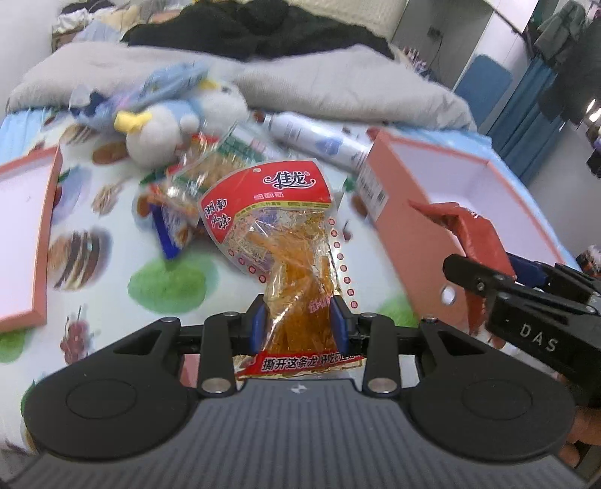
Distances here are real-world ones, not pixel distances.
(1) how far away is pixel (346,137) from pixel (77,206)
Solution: 46.7 cm
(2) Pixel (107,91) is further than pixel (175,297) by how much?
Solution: 13.9 cm
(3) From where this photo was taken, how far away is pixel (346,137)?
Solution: 49.1 cm
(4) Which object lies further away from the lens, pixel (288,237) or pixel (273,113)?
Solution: pixel (273,113)
